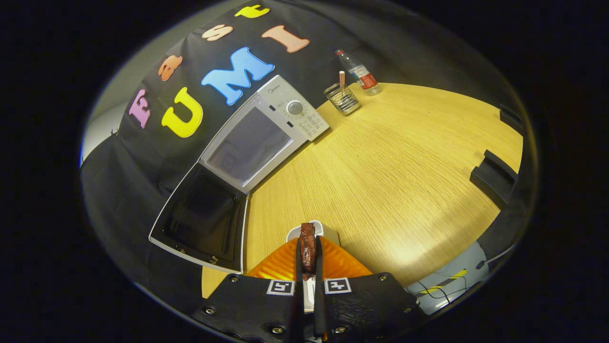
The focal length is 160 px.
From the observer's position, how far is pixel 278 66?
0.591 meters

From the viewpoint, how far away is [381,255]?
0.515 ft

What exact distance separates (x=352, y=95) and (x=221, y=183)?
517 mm

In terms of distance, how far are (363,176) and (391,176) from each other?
53 millimetres

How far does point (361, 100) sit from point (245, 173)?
0.489 meters

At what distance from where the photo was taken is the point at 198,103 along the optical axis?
0.623 m

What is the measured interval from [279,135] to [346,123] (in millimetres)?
198

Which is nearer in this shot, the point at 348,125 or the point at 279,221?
the point at 279,221

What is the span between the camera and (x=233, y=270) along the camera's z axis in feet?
0.842

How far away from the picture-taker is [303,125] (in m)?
0.400

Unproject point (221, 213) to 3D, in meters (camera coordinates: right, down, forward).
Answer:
(-0.242, 0.113, 0.374)

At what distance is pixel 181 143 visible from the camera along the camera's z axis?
0.716 metres

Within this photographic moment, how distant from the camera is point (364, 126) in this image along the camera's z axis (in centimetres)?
35.1

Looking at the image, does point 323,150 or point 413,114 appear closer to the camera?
point 413,114

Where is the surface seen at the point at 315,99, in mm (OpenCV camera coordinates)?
(36, -477, 733)

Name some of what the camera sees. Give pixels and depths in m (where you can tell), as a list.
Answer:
- white dish (328, 232): 0.195 m
- pale wood-grain table (404, 166): 0.216 m
- wire holder (342, 99)
- plastic bottle (359, 72): 0.337 m
- white microwave (266, 138): 0.434 m

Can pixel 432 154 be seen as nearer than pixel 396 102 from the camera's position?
Yes

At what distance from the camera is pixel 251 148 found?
1.464 ft
